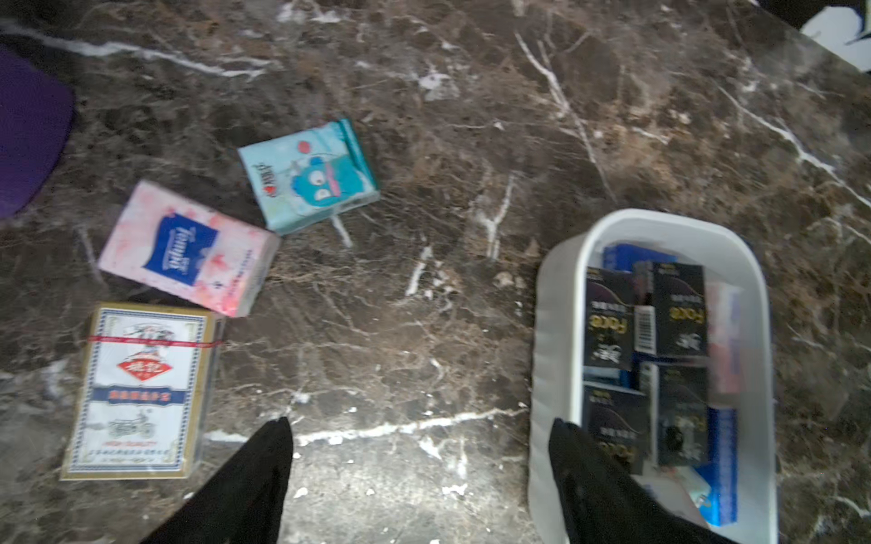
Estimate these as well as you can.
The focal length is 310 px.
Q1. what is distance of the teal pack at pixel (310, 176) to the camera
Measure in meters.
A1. 0.191

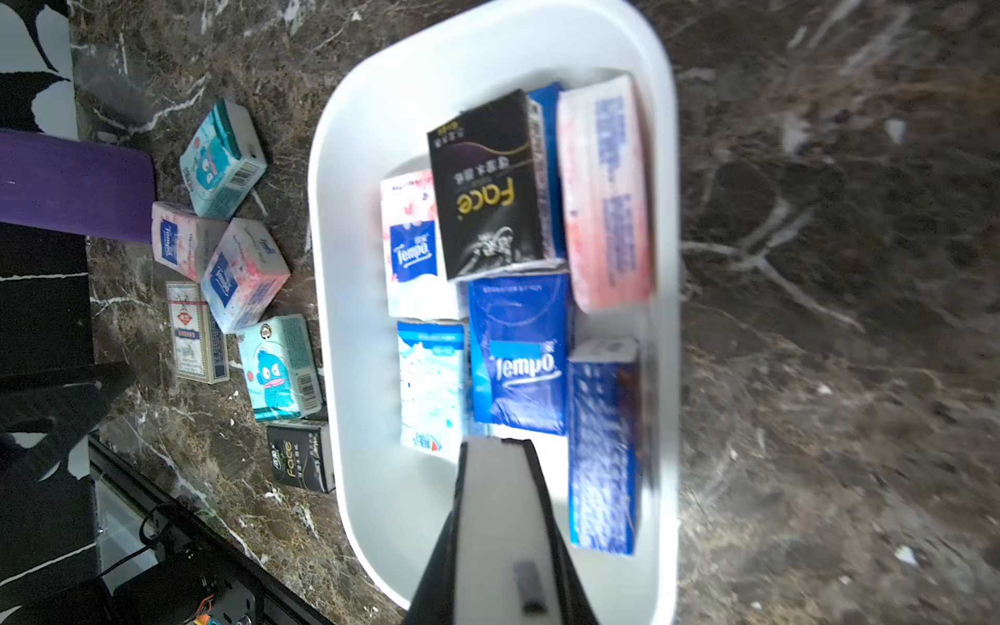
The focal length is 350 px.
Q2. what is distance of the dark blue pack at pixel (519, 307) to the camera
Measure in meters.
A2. 0.165

